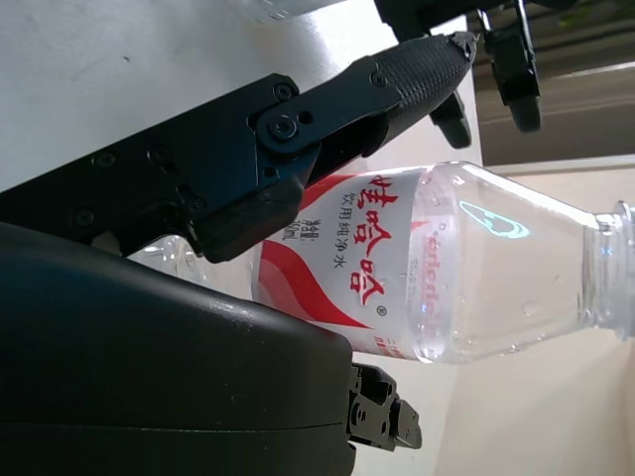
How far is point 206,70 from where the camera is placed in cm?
17.6

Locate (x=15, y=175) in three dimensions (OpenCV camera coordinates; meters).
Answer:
(-0.093, -0.019, 0.116)

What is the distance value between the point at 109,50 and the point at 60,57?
0.018m

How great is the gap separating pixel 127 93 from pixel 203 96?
0.123 ft

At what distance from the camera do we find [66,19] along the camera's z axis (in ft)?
0.416

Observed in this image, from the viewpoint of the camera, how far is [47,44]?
0.122 meters

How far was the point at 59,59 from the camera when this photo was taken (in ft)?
0.409

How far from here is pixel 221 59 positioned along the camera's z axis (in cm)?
18.3

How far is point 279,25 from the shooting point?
221 mm

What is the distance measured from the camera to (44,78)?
0.398 ft

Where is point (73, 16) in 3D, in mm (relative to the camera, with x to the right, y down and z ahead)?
(-84, -74, 128)

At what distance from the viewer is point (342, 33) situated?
0.925 feet
